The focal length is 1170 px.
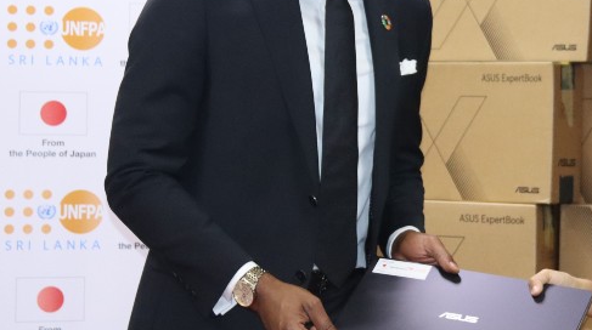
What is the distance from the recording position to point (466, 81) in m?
3.32

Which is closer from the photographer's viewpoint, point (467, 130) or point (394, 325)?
point (394, 325)

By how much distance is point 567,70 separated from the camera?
323 cm

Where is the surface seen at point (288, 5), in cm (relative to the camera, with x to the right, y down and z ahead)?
(-1, -24, 178)

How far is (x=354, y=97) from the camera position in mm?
1794

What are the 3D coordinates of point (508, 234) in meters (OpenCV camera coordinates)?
(0.59, 0.20, 3.25)

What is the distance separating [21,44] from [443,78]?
121 cm

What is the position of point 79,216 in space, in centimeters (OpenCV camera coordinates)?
(-62, 15, 342)

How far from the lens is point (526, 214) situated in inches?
127

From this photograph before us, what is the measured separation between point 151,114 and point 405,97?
0.46 metres

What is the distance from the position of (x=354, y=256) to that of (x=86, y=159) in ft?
5.72

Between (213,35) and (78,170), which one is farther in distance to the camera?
(78,170)

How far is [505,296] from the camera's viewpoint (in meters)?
1.83

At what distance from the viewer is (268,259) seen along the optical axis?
1735mm

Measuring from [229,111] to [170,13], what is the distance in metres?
0.17

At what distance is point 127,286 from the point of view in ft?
11.3

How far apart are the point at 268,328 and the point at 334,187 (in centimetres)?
24

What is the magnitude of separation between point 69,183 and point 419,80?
1652 mm

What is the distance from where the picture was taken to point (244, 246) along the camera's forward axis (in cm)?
174

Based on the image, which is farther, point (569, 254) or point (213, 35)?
point (569, 254)

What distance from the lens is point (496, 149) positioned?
3283 millimetres
